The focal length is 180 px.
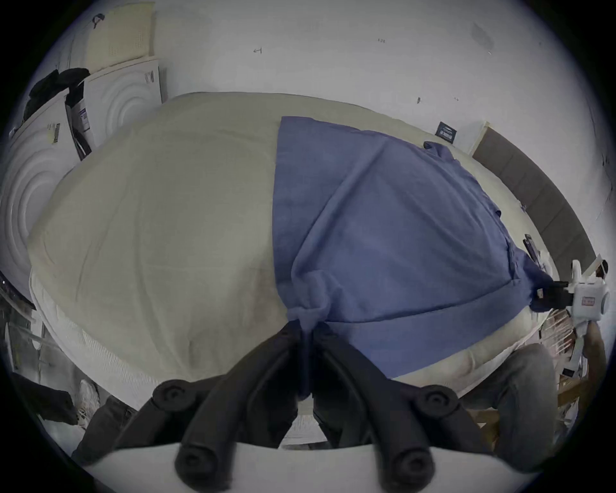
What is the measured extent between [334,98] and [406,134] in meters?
0.54

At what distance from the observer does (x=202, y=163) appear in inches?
8.83

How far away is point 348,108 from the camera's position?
2.180ft

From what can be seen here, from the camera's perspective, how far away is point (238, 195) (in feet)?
0.65

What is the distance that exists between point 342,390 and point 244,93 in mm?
1140

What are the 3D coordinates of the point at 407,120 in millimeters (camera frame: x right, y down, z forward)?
(632, -809, 869)

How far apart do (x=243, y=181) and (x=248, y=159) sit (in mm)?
52

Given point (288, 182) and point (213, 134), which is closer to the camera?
point (288, 182)

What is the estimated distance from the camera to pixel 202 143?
26.0cm

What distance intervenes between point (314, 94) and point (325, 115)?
555 mm

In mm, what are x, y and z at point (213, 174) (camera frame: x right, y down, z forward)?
(-129, -99, 213)

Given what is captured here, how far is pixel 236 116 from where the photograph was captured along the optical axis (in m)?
0.36

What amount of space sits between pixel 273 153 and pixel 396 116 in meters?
1.08

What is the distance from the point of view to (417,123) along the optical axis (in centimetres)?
86.8

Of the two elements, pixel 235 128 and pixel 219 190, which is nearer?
pixel 219 190

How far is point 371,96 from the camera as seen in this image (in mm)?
780

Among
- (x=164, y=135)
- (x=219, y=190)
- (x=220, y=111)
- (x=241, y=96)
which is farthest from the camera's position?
(x=241, y=96)

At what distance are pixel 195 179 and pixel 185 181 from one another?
14 mm

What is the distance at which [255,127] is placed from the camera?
1.036 ft

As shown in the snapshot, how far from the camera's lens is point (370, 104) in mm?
821

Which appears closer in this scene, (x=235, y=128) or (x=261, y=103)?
(x=235, y=128)

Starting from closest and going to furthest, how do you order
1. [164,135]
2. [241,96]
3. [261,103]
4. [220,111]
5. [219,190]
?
[219,190], [164,135], [220,111], [261,103], [241,96]

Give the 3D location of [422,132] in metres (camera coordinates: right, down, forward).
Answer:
(0.657, -0.665, 0.778)
